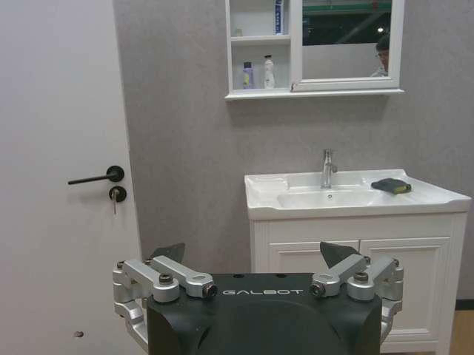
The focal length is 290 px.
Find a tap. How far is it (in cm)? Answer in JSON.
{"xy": [329, 168], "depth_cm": 138.5}
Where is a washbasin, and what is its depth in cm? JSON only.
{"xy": [277, 196], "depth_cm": 133.3}
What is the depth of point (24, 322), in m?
0.940
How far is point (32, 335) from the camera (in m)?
0.953
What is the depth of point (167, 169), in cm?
146.5
